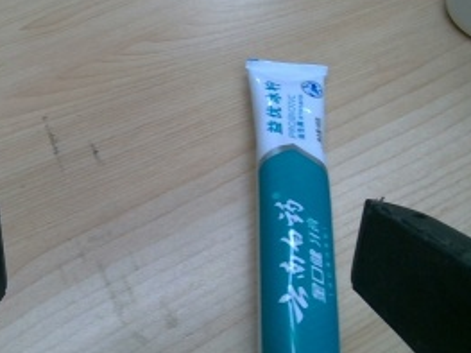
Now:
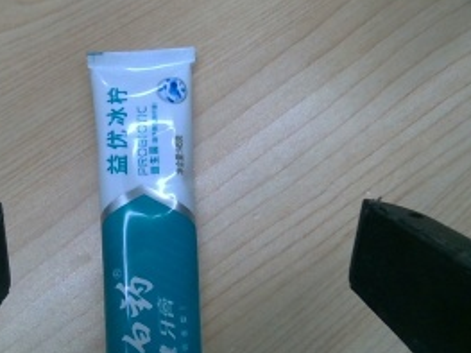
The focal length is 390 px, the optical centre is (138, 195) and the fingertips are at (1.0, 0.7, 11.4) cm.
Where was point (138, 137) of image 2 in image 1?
[289, 113]
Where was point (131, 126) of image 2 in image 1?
[284, 105]
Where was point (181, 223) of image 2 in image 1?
[321, 174]
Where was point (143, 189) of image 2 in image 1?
[295, 146]
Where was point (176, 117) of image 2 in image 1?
[316, 106]
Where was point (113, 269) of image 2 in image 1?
[273, 193]
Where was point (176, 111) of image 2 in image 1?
[316, 103]
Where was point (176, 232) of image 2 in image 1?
[318, 178]
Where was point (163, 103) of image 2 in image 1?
[307, 96]
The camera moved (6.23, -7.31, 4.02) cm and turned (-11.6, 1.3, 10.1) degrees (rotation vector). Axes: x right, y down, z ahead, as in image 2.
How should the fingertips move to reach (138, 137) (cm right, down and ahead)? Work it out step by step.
Match in image 1: (289, 113)
Lens distortion: small
Corrected for the turn = (289, 113) rotated by (11.6, -1.3, -10.1) degrees = (265, 0)
Shift in y = 0 - 137 = -137 px
Pixels from centre = 0 - 195 = -195 px
Depth = (focal length · move down - pixels from centre · move ahead) / shift = (390 · (-7.31) - (-195) · 4.02) / (-137) = (-2850.9 - (-783.9)) / (-137) = -2067 / (-137) = 15.1 cm
Right of the camera = (x - centre x) · depth / focal length = (138 - 138) · 15.1 / 390 = 0.0 cm
Down from the camera = (y - centre y) · depth / focal length = (137 - 195) · 15.1 / 390 = -2.2 cm
Offset = (right, down, depth) - fingertips = (0.0, -2.2, 15.1) - (1.0, 0.7, 11.4) = (-1.0, -2.9, 3.7) cm
Is that point where the fingertips would close? no
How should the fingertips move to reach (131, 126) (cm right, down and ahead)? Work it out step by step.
Match in image 1: (284, 105)
Lens distortion: small
Corrected for the turn = (284, 105) rotated by (11.6, -1.3, -10.1) degrees = (258, -8)
Shift in y = -8 - 126 = -134 px
Pixels from centre = -8 - 195 = -203 px
Depth = (focal length · move down - pixels from centre · move ahead) / shift = (390 · (-7.31) - (-203) · 4.02) / (-134) = (-2850.9 - (-816.06)) / (-134) = -2034.84 / (-134) = 15.2 cm
Right of the camera = (x - centre x) · depth / focal length = (131 - 138) · 15.2 / 390 = -0.3 cm
Down from the camera = (y - centre y) · depth / focal length = (126 - 195) · 15.2 / 390 = -2.7 cm
Offset = (right, down, depth) - fingertips = (-0.3, -2.7, 15.2) - (1.0, 0.7, 11.4) = (-1.3, -3.4, 3.8) cm
Is that point where the fingertips would close? no
